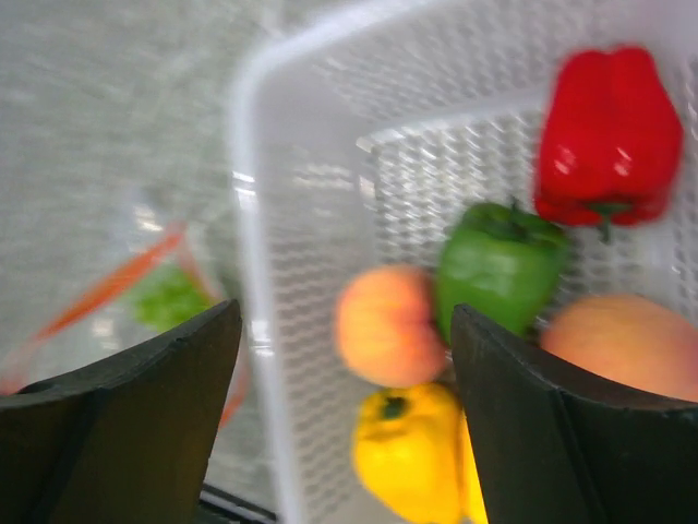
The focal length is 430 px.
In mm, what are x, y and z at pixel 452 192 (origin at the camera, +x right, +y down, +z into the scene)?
(67, -48, 303)

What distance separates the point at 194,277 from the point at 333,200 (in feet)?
0.637

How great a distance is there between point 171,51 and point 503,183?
1.106ft

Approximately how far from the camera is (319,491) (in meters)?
0.271

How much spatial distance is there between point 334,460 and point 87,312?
0.375m

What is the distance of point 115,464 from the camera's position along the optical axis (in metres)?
0.077

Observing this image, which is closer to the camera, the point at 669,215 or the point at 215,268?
the point at 669,215

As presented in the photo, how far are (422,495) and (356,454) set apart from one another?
0.048 m

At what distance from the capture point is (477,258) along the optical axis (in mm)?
229

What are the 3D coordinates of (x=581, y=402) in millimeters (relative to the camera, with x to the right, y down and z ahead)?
(35, 22, 66)

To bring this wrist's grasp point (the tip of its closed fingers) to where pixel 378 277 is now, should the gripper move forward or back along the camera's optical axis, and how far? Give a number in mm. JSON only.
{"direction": "forward", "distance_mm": 116}

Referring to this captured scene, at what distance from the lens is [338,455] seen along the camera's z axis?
0.286 metres

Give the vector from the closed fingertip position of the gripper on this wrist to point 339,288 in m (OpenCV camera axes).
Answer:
(-0.007, 0.002, 0.155)

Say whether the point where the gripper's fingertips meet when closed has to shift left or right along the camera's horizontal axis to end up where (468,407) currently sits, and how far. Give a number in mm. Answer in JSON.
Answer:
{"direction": "right", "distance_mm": 38}

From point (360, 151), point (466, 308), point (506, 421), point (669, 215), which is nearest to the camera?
point (506, 421)

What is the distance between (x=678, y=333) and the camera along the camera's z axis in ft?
0.663

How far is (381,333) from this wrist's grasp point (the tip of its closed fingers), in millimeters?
111

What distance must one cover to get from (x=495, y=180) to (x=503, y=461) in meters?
0.227

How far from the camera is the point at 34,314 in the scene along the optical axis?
0.544 metres

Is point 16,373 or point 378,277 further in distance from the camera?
point 16,373

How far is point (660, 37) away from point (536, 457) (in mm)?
232

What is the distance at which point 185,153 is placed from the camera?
0.412 meters

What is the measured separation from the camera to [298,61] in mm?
233

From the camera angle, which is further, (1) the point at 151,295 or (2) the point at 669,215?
(1) the point at 151,295

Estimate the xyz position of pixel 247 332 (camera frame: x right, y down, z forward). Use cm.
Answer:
(-10.3, 6.8, 40.0)

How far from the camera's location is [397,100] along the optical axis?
0.282m

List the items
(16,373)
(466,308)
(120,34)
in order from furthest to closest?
(16,373), (120,34), (466,308)
